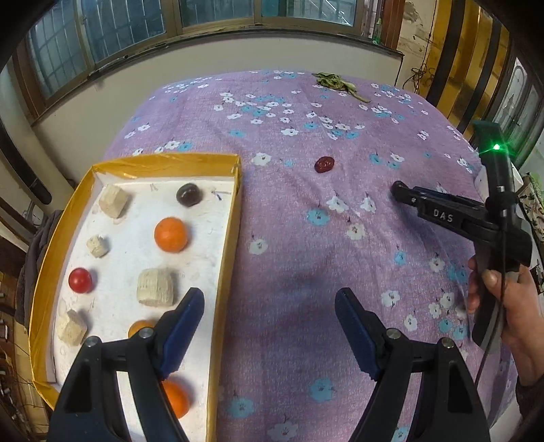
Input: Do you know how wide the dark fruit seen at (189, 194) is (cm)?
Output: Around 2.7 cm.
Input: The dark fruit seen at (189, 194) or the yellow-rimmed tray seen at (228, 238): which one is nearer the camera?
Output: The yellow-rimmed tray.
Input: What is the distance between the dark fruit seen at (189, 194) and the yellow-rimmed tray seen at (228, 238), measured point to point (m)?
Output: Around 0.086 m.
